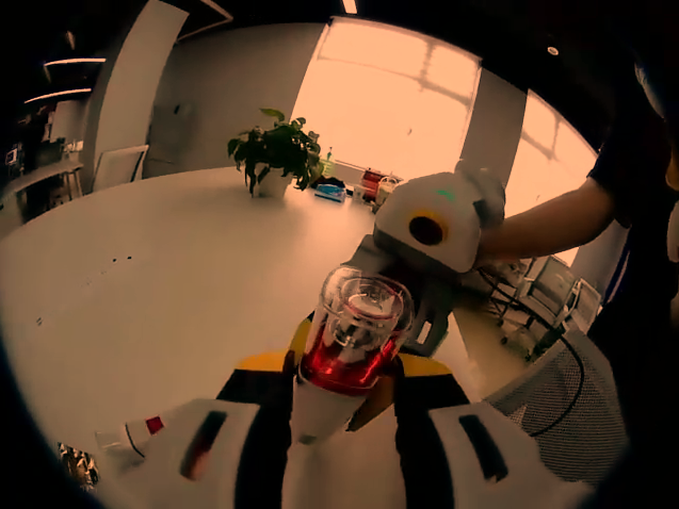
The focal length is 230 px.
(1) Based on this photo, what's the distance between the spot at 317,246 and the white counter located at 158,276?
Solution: 35 cm
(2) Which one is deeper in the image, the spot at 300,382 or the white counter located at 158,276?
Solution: the white counter located at 158,276
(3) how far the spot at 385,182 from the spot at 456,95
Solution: 183 cm
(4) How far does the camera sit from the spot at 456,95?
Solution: 170 cm
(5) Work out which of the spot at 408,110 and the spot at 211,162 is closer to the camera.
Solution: the spot at 408,110
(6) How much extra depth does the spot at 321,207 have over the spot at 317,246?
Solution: 34 cm
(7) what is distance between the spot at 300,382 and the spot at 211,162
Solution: 291 cm
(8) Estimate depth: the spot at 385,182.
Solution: 100 cm
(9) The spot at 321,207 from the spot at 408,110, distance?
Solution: 181 cm
